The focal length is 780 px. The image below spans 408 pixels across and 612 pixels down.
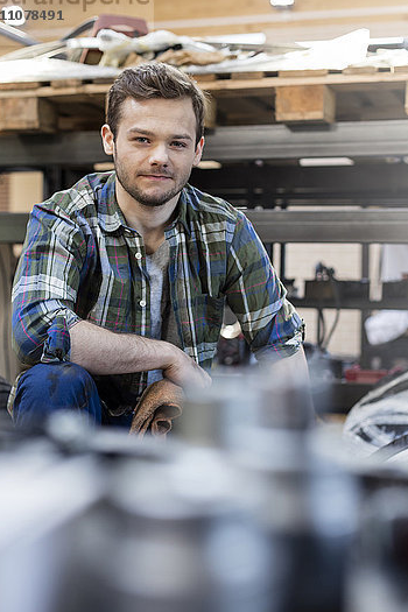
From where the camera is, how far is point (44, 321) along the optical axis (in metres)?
2.01

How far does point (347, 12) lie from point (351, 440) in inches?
199

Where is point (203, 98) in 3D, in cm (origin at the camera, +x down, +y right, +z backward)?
(-62, 0, -232)

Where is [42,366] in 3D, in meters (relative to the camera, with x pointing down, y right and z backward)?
(0.15, -0.41, -2.00)

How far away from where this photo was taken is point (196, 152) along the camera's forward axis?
242 centimetres

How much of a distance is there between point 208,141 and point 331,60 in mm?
503

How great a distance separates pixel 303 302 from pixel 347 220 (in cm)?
162

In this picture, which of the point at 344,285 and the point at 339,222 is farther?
the point at 344,285

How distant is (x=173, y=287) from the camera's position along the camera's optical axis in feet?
7.49

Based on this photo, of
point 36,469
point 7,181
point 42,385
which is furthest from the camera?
point 7,181

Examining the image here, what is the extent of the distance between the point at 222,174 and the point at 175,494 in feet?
12.5

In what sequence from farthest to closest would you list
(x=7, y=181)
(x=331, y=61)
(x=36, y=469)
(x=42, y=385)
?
(x=7, y=181) > (x=331, y=61) > (x=42, y=385) > (x=36, y=469)

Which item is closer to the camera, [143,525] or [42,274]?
[143,525]

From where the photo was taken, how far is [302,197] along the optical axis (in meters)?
4.58

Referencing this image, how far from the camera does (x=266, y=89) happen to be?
8.78ft

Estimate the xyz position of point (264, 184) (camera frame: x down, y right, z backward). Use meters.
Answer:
(-0.65, 0.32, -4.18)

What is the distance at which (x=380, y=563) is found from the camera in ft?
1.71

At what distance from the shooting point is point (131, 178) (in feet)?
7.24

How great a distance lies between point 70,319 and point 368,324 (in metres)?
4.20

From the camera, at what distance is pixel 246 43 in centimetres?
275

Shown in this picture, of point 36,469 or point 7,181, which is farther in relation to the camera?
point 7,181

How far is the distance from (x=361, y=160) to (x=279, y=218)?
1.55 m

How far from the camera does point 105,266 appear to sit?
2234mm
